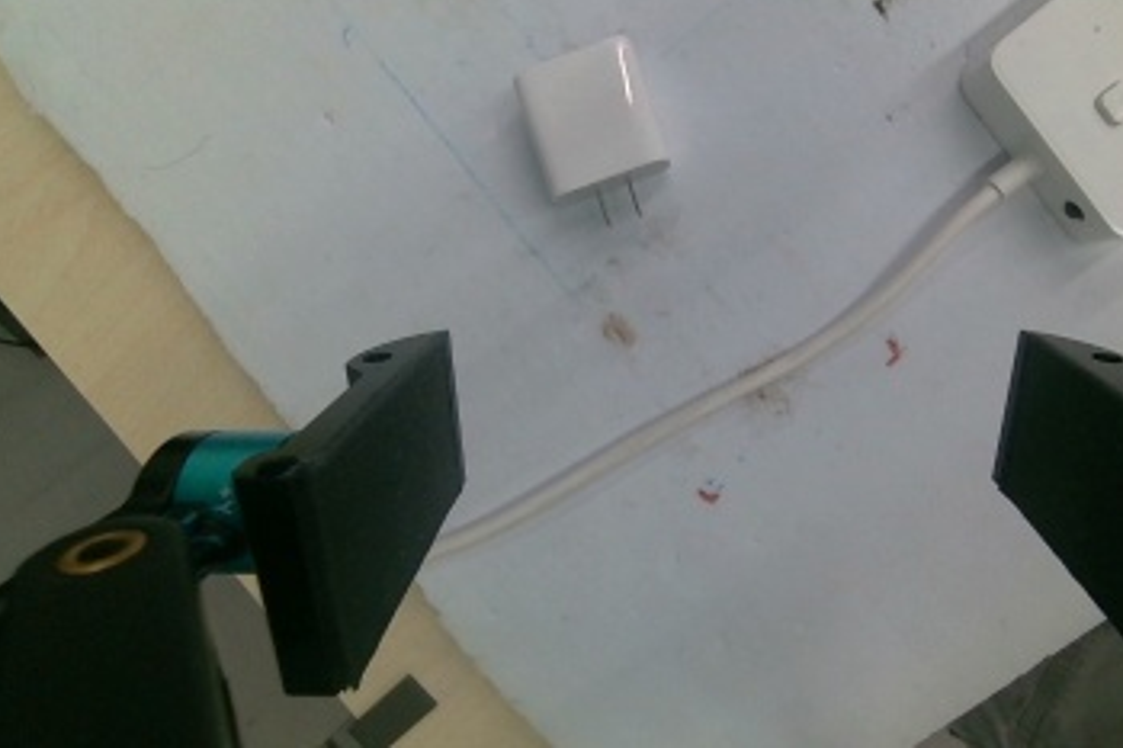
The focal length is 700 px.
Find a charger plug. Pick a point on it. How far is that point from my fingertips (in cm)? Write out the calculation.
Where the fingertips would meet: pixel (730, 402), depth ≈ 11.2 cm
Charger plug: pixel (591, 113), depth ≈ 26.4 cm
Ahead = object depth − fingertip depth = 26.4 − 11.2 = 15.2 cm
Right of the fingertips ≈ -3.8 cm
Down from the fingertips ≈ -10.1 cm
Straight-line distance = √(ahead² + right² + down²) = √(15.2² + (-3.8)² + (-10.1)²) = 18.6 cm
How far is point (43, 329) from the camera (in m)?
0.319
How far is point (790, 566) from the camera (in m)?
0.300
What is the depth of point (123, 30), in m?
0.297
